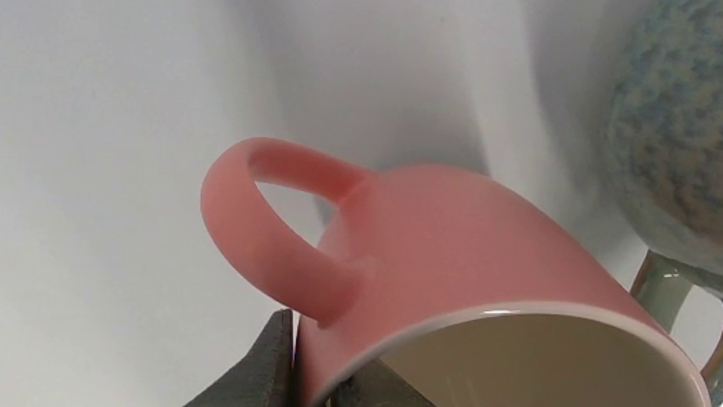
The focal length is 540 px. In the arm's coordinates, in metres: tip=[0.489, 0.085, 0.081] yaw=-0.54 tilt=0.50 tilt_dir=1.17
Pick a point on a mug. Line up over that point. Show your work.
Mug: at (437, 277)
Going straight down, the gripper lands at: (314, 321)
Offset right in the picture ≈ 0.026 m
Offset up in the picture ≈ 0.030 m
Picture right, in the arm's axes = (cos(yaw), sin(yaw)) = (cos(-0.54), sin(-0.54)) = (0.858, -0.514)
Picture up, in the arm's axes = (-sin(yaw), cos(yaw)) = (0.514, 0.858)
Move = offset right * picture right + offset up * picture up = 0.026 * (0.858, -0.514) + 0.030 * (0.514, 0.858) = (0.038, 0.012) m
Target = tip + move = (0.489, 0.085) + (0.038, 0.012) = (0.527, 0.097) m
Length of the move = sqrt(0.038^2 + 0.012^2) = 0.040 m
Lined up before the move (within 0.02 m)? 0.040 >= 0.02, so no
